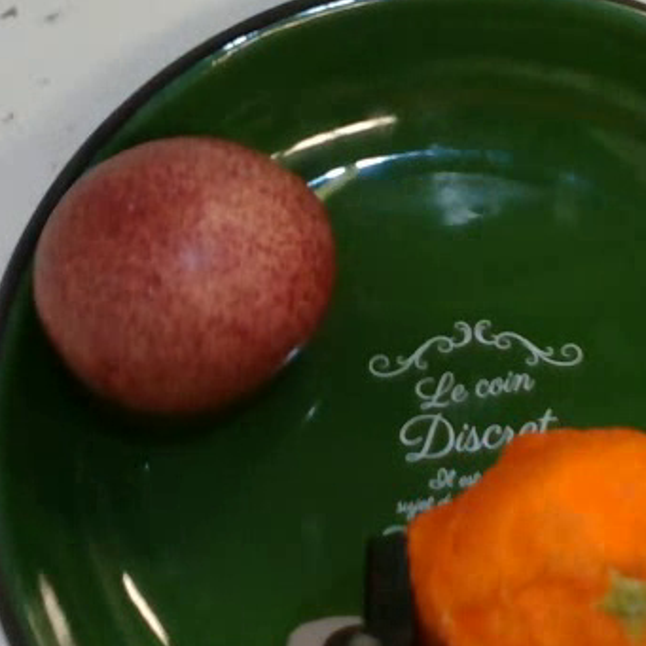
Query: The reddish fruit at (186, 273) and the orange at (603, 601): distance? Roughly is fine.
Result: 0.12 m
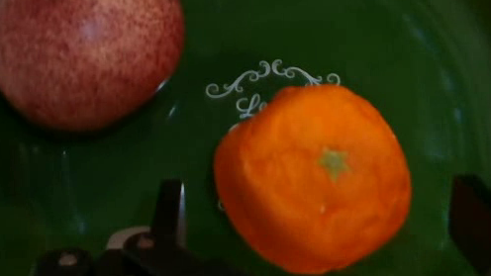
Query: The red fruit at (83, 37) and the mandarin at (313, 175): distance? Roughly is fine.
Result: 0.08 m
